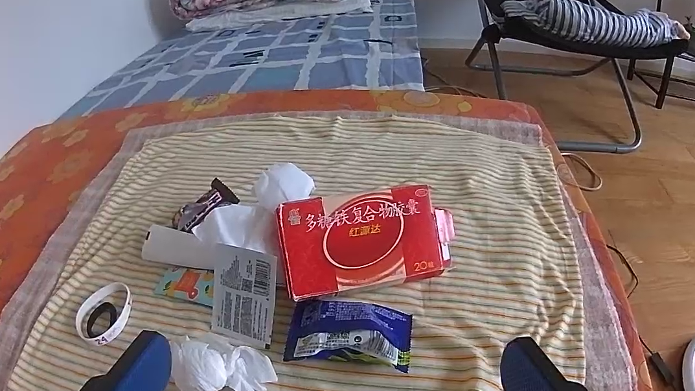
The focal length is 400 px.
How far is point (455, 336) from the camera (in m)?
0.297
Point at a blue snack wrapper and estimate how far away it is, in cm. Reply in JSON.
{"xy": [350, 335], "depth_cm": 28.7}
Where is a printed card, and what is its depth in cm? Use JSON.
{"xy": [244, 303], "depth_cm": 31.4}
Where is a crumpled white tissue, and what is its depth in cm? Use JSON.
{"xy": [217, 367], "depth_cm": 26.8}
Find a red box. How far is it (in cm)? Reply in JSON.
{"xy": [363, 241], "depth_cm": 32.8}
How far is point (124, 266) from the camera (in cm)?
39.0
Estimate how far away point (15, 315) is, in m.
0.346
